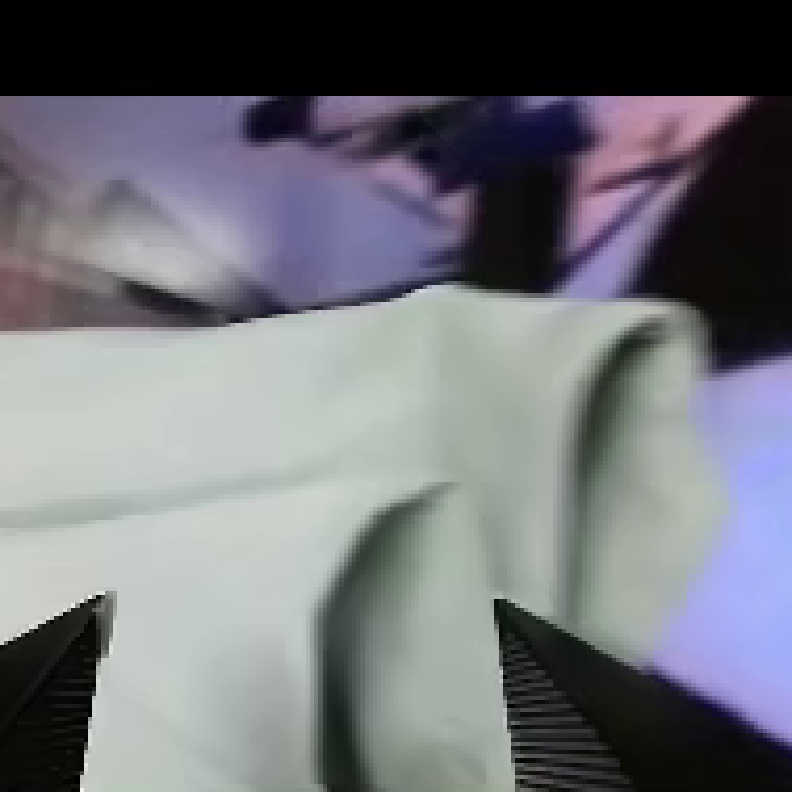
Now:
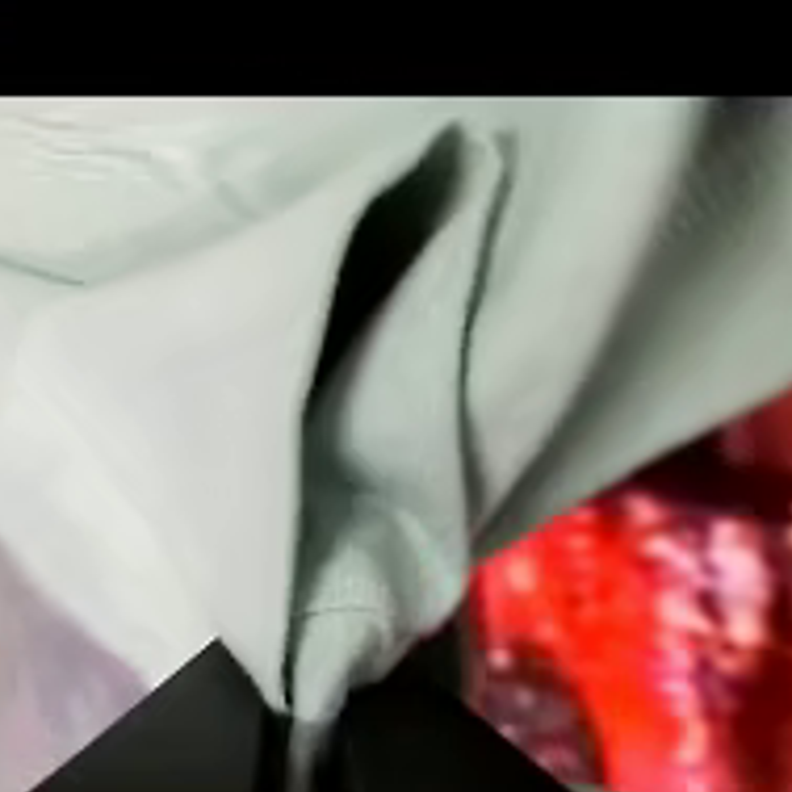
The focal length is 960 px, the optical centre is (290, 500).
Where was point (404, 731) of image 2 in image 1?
on the gripper
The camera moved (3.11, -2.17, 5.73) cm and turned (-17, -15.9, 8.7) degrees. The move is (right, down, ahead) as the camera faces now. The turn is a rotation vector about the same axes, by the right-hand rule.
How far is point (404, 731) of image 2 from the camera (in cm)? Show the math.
Match in image 1: it moves with the camera, so can't triangulate
Depth ~ 14.0 cm
